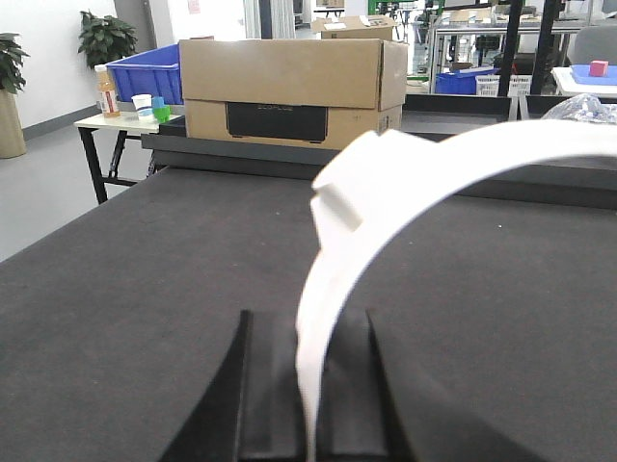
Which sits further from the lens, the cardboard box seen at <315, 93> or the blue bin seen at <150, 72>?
the blue bin
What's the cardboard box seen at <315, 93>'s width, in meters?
approx. 0.22 m
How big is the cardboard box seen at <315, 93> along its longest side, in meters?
approx. 0.52 m
